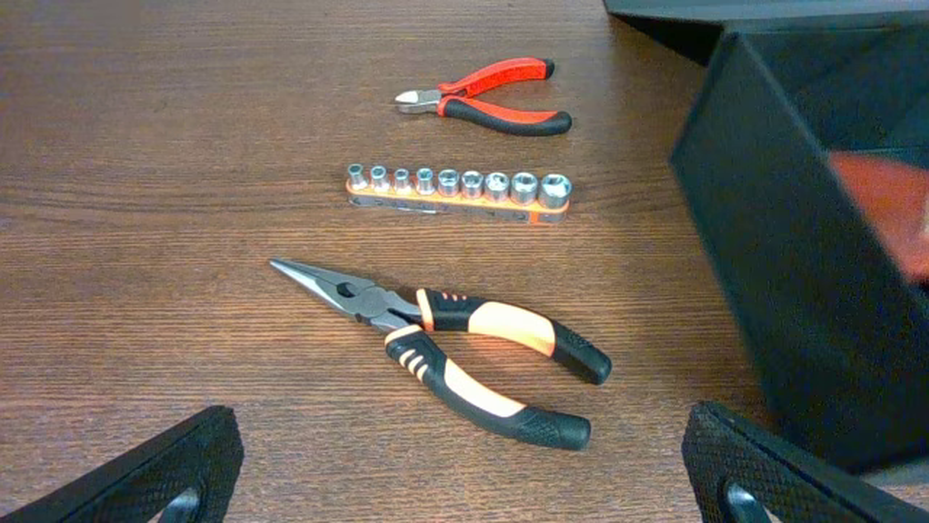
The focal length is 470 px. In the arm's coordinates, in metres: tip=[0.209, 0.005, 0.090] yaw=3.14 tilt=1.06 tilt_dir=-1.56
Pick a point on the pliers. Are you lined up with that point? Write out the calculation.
Pliers: pixel (443, 311)
Going straight down, the gripper lands at: (466, 503)
Gap right in the image ≈ -0.010 m
Gap up in the image ≈ 0.076 m
Image right, in the arm's axes = (cos(yaw), sin(yaw)) = (cos(3.14), sin(3.14)) = (-1.000, 0.002)
Image up, in the arm's axes = (-sin(yaw), cos(yaw)) = (-0.002, -1.000)
Move = gap right * image right + gap up * image up = -0.010 * (-1.000, 0.002) + 0.076 * (-0.002, -1.000) = (0.010, -0.076) m
Goal = tip + move = (0.209, 0.005) + (0.010, -0.076) = (0.219, -0.071) m
Distance to move = sqrt(0.010^2 + (-0.076)^2) = 0.077 m
Lined up (within 0.02 m)? 0.077 >= 0.02, so no
